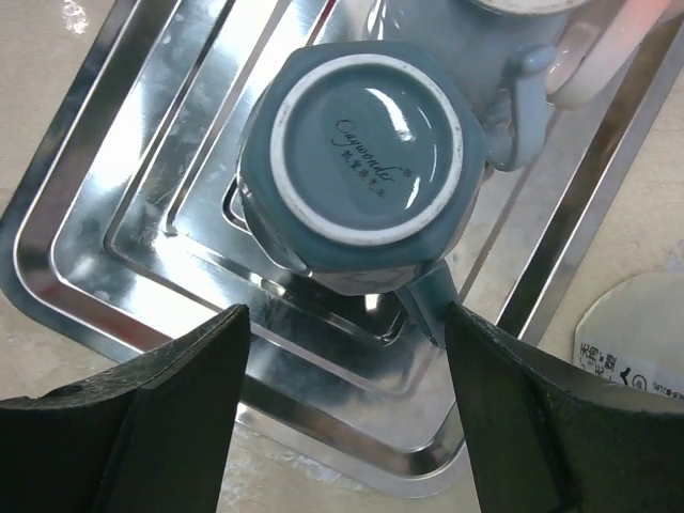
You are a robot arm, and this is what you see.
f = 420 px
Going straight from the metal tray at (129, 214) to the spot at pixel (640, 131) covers 261 millimetres.
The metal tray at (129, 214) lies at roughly 208 millimetres from the camera.
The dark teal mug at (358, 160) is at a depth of 108 millimetres.
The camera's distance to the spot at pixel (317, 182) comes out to 106 millimetres.
